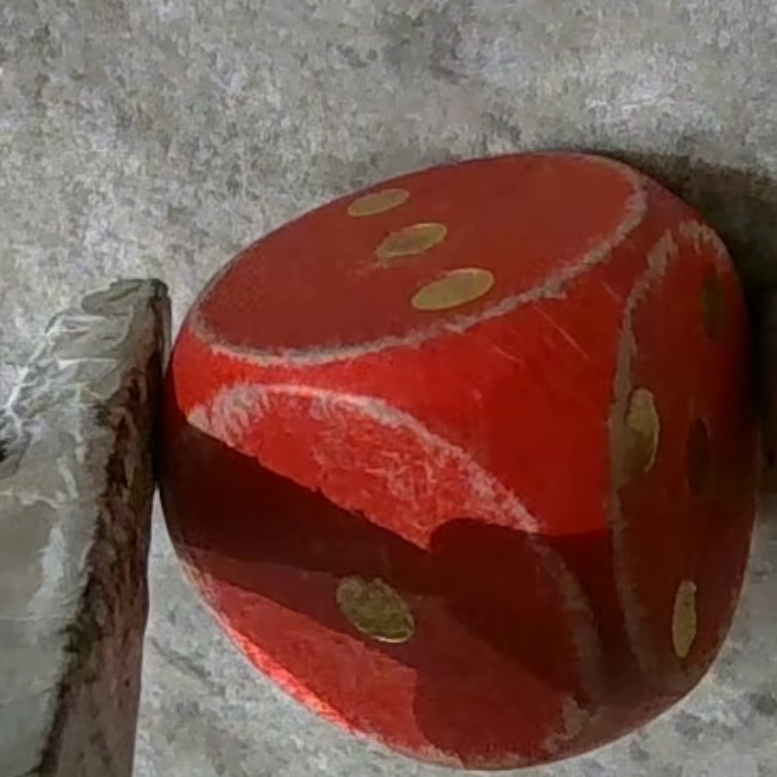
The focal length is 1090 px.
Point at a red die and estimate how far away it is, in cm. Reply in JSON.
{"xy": [456, 461], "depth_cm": 8.6}
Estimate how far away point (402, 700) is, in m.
0.10
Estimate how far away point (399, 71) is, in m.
0.13
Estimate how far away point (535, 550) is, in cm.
8.8
